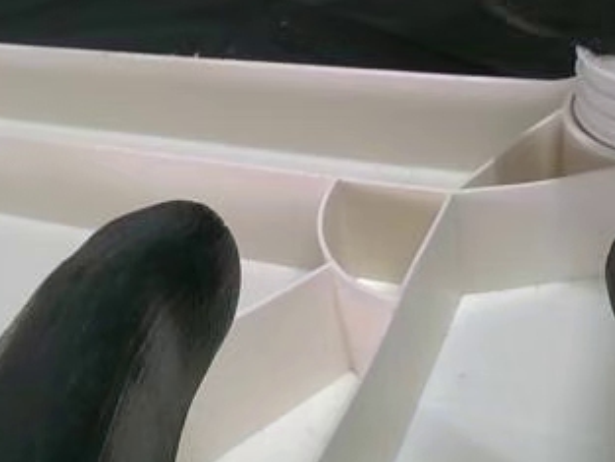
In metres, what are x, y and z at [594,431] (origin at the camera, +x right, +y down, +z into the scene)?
(0.059, 0.041, 0.164)

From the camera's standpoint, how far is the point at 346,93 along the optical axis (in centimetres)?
23.3

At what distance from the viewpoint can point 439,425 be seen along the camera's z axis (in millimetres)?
174

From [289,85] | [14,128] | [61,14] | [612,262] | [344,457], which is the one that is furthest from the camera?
[61,14]

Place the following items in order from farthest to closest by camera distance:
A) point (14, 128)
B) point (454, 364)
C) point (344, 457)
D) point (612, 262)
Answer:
point (14, 128), point (454, 364), point (344, 457), point (612, 262)

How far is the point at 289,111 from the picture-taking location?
0.25m

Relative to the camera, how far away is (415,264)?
0.569 ft

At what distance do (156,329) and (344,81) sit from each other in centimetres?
16.4

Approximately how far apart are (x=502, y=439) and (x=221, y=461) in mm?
61

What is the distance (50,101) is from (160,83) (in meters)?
0.05

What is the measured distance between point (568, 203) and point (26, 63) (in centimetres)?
19.4

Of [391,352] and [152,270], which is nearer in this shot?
[152,270]

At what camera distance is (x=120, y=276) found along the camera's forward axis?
0.08m

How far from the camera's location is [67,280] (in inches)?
3.07

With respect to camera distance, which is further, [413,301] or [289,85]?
[289,85]

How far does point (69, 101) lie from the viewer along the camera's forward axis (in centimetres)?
28.8

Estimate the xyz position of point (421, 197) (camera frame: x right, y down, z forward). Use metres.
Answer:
(0.027, -0.008, 0.190)

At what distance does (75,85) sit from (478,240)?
6.20 inches

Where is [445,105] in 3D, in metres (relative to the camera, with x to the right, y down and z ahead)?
(0.038, -0.035, 0.221)

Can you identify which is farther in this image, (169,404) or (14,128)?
(14,128)

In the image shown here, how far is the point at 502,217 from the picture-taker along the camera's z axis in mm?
187

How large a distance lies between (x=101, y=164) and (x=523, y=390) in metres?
0.14

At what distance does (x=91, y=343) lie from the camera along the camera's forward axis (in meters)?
0.07
